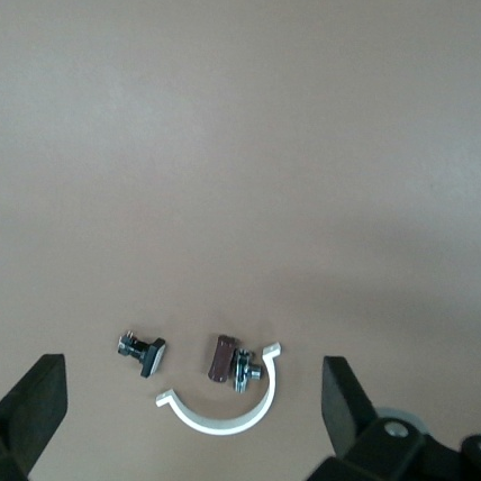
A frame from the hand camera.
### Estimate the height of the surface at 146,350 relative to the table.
1.6 cm

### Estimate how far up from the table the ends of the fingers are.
45.4 cm

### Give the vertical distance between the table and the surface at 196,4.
0.0 cm

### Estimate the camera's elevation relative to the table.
60.8 cm

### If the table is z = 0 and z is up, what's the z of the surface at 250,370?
1.5 cm

